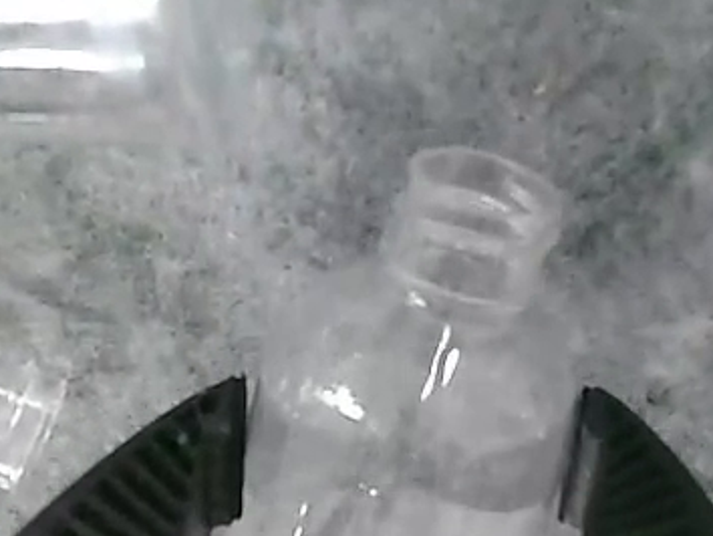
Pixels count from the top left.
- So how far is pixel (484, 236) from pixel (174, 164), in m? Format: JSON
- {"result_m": 0.04}
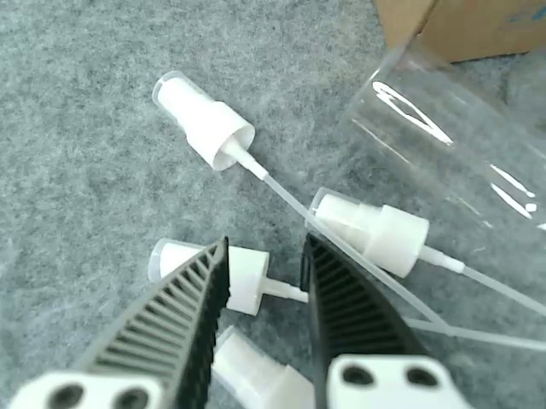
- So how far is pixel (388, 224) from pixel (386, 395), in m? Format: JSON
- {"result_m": 0.08}
